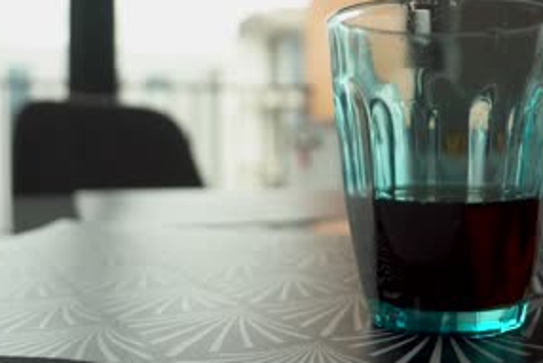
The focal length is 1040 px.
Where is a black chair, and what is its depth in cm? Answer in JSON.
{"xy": [92, 154], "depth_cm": 249.4}
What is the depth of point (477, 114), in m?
0.740
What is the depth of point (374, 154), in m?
0.754
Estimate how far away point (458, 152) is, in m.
0.740
